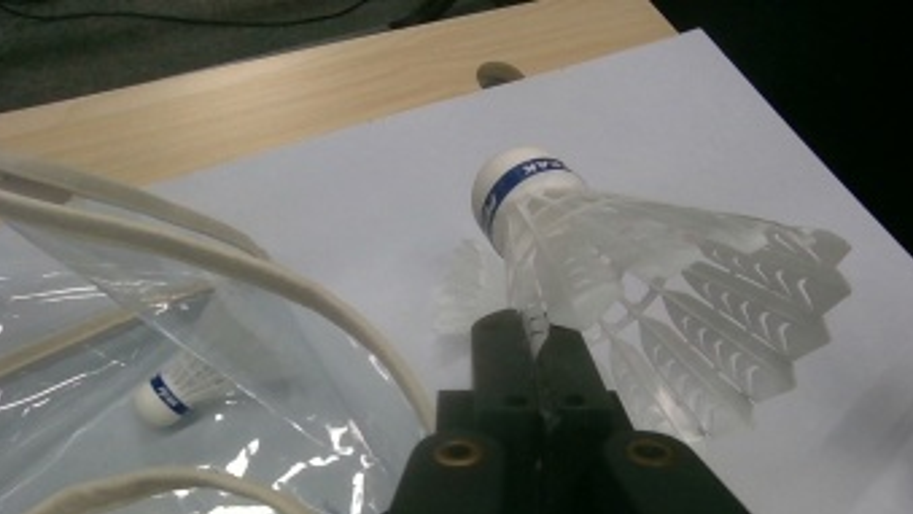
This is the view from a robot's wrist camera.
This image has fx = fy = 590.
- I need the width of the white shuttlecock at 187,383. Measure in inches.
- Maybe 1.0 in.
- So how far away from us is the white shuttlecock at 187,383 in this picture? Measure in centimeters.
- About 30.1 cm from the camera.
